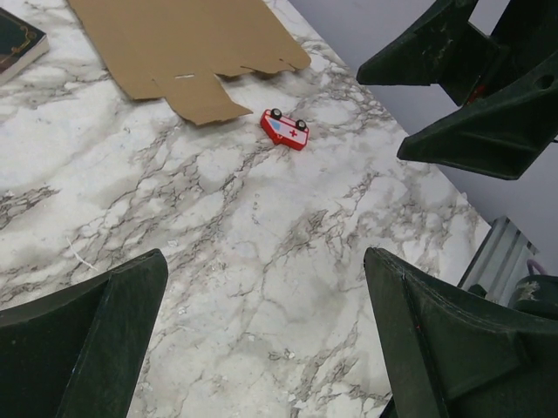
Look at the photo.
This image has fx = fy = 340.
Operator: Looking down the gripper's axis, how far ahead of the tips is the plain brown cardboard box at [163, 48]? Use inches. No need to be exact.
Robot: 16 inches in the pointing direction.
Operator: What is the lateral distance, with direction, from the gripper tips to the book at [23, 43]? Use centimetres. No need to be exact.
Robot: Estimate: 26 centimetres to the left.
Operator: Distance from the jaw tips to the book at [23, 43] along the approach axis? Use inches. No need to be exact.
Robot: Roughly 11 inches.
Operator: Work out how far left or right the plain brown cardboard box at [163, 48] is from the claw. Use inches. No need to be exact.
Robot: Close to 6 inches to the left.
